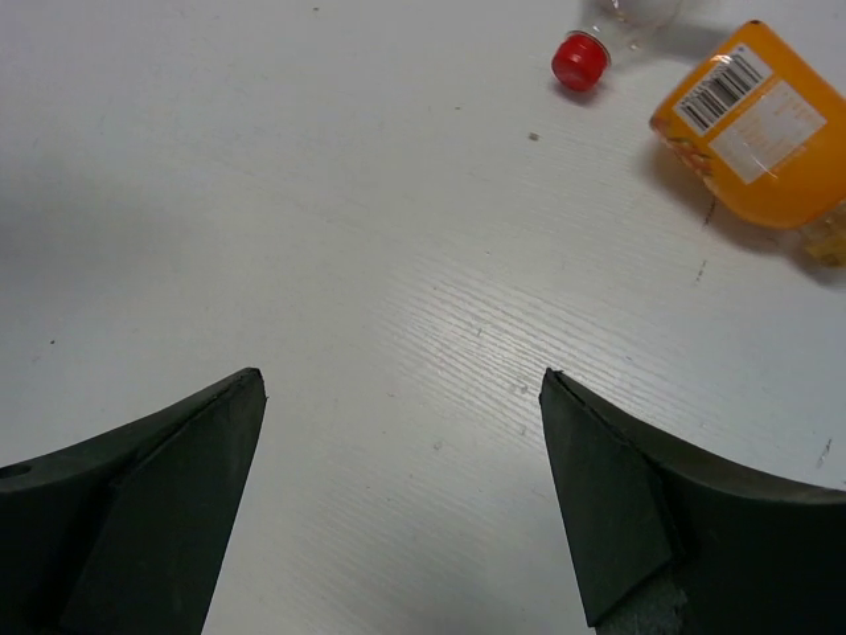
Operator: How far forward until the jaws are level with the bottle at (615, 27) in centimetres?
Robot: I'd say 26.8 cm.
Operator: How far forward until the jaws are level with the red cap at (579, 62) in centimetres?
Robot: I'd say 22.6 cm.
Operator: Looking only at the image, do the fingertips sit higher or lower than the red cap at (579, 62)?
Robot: In the image, the fingertips appear lower than the red cap at (579, 62).
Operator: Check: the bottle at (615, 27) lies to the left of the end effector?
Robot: No.
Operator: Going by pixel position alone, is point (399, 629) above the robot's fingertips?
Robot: No.
